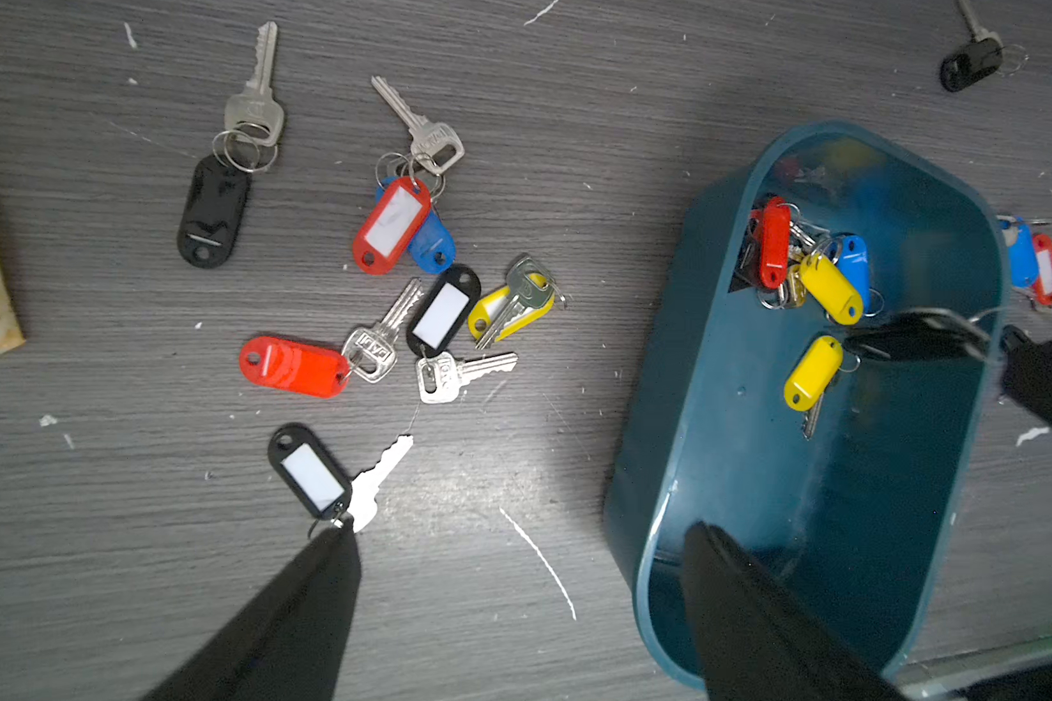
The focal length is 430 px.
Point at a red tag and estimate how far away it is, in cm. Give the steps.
Pixel: (405, 204)
Opposite edges: (363, 271), (420, 181)
Span in the image = sqrt((420 - 363)**2 + (271 - 181)**2) = 107 px
Physical span ~ 4.9 cm
Distance = focal length * physical span / span in the image = 430 * 4.9 / 107 = 19.7 cm
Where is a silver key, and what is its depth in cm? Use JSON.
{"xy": [435, 138], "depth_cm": 21.2}
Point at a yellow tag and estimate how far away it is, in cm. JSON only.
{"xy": [490, 302], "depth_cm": 22.4}
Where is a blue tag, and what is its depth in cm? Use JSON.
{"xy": [431, 247], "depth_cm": 21.0}
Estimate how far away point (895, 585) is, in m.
0.22
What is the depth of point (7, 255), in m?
0.18
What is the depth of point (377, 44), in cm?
20.7
